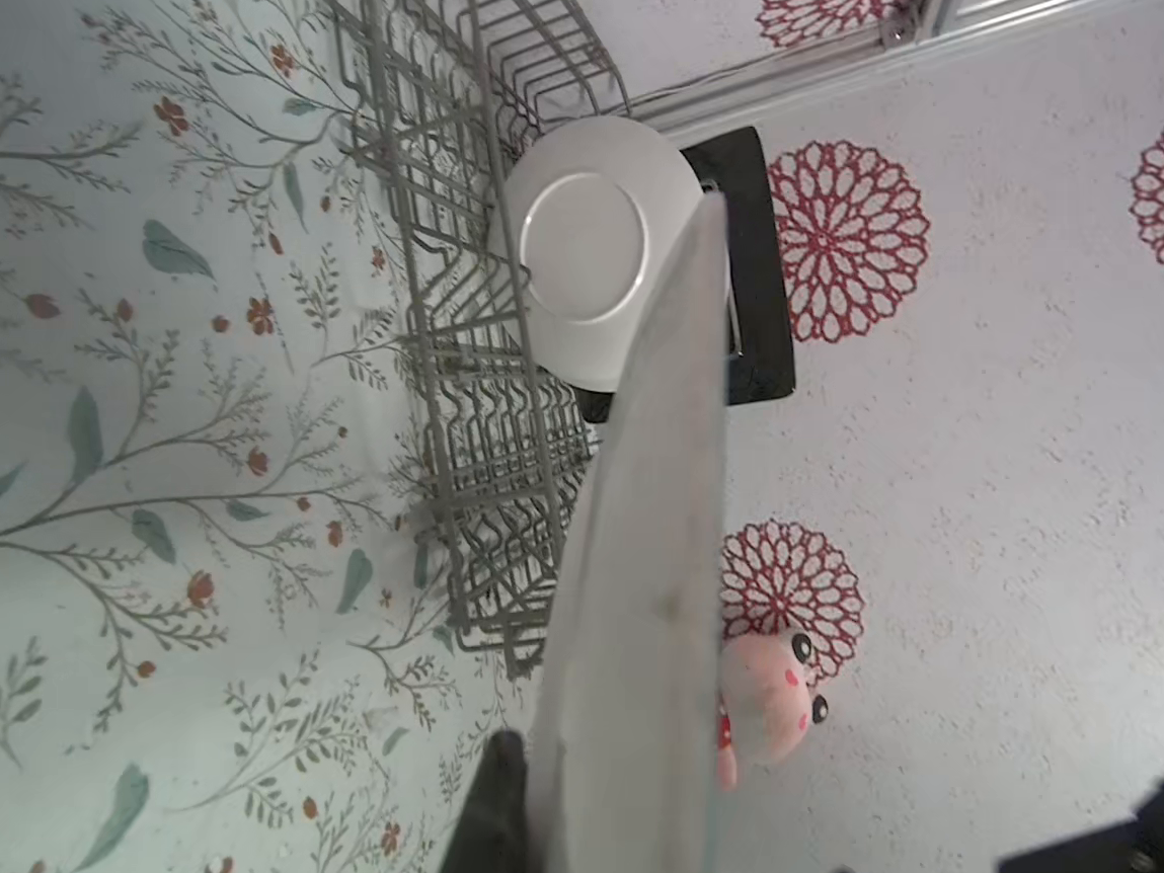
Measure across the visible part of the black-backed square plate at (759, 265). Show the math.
Real size ~ 20.6 cm
Edge pixels: (720, 135), (768, 399)
Size in pixels = sqrt((768 - 720)**2 + (399 - 135)**2) = 268 px
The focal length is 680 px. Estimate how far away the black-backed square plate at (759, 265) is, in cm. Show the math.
Depth = focal length * real size / size in pixels = 680 * 20.6 / 268 = 52.3 cm
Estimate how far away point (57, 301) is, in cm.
20.2
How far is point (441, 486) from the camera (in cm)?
38.4
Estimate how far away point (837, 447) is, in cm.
72.1
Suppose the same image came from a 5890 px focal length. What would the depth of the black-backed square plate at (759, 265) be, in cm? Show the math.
Depth = focal length * real size / size in pixels = 5890 * 20.6 / 268 = 452.7 cm
